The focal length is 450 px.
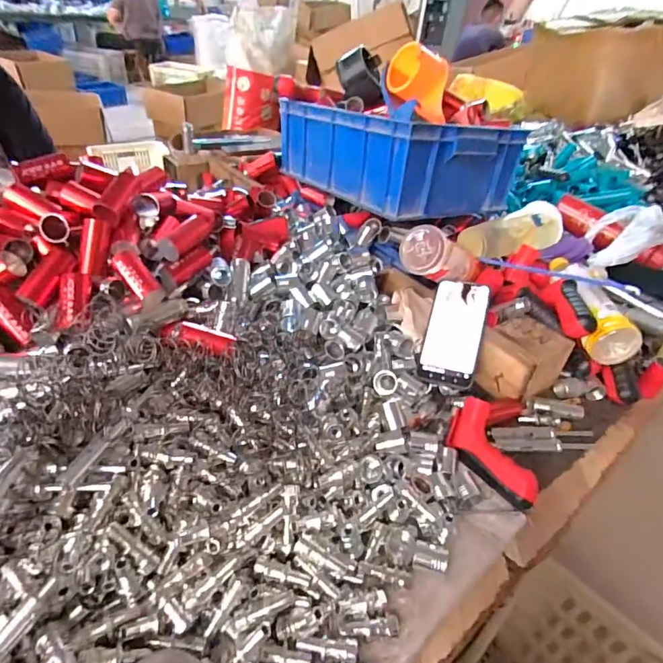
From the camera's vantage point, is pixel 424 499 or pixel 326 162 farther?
pixel 326 162

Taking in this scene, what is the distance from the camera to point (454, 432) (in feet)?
1.83

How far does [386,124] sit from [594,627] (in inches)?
33.59

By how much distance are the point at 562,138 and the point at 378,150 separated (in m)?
1.04

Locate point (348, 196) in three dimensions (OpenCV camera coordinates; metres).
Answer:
(0.030, -0.241, 0.793)

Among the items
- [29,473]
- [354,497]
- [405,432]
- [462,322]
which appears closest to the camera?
[29,473]

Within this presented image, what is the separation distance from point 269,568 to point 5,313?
36.7cm

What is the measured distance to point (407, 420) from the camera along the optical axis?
55.3 centimetres

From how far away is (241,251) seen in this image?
0.62m

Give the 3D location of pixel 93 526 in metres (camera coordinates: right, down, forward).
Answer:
(-0.199, 0.163, 0.374)

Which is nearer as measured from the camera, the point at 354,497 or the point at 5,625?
the point at 5,625

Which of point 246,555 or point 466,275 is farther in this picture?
point 466,275

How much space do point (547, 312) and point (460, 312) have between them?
0.453ft

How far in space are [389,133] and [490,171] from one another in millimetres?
215

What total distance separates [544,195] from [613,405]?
2.064ft

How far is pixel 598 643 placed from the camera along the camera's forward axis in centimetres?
73.7

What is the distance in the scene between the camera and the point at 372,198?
0.73m

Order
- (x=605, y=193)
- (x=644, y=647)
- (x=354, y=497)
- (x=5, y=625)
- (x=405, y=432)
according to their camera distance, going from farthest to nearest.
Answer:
(x=605, y=193) > (x=644, y=647) > (x=405, y=432) > (x=354, y=497) > (x=5, y=625)

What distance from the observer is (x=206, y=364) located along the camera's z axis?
0.48m

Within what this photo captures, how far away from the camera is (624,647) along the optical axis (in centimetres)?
69.6

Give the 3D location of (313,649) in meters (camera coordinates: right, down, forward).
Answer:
(-0.015, 0.265, 0.372)

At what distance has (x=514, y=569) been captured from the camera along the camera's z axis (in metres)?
0.46

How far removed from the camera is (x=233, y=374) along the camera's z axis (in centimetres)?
49.0
